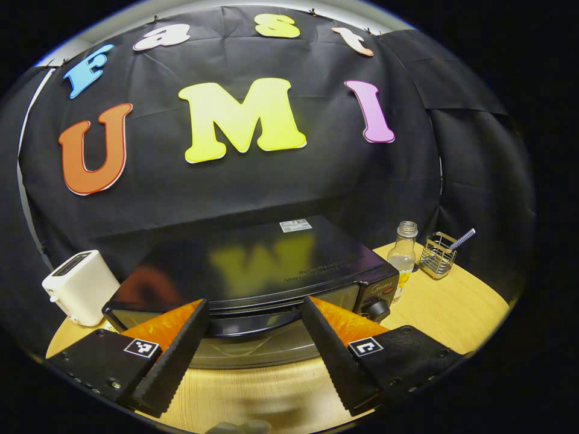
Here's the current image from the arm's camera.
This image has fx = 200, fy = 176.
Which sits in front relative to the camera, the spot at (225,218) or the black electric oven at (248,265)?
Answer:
the black electric oven at (248,265)
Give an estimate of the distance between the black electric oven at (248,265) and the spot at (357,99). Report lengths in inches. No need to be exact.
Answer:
around 26 in
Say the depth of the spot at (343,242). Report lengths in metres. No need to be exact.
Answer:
around 0.23 m
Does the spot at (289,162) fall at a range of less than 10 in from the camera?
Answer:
nope
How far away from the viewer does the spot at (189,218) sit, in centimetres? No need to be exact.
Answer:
around 45 cm
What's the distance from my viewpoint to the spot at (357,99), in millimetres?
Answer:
around 505 mm
